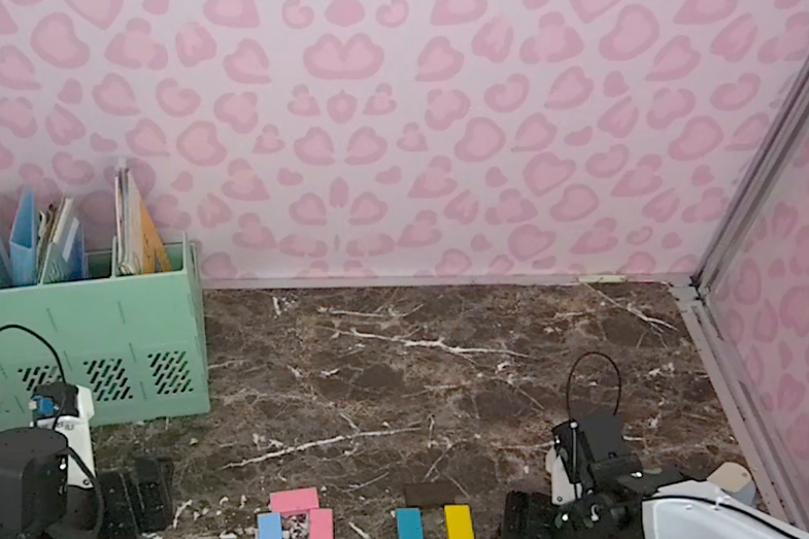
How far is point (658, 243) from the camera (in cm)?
123.1
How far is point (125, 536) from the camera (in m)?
0.671
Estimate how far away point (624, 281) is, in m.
1.259
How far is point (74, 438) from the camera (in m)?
0.666
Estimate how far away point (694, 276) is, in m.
1.269
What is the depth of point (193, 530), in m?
0.968
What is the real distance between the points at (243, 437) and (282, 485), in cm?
9.4
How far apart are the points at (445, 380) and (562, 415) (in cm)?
16.7
